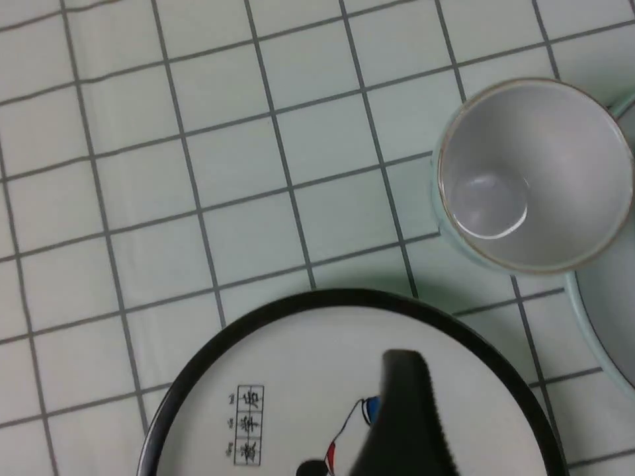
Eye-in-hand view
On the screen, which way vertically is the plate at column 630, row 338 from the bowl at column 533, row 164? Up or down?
Down.
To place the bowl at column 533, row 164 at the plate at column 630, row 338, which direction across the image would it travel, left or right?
Right.
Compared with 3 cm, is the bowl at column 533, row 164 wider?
Yes.
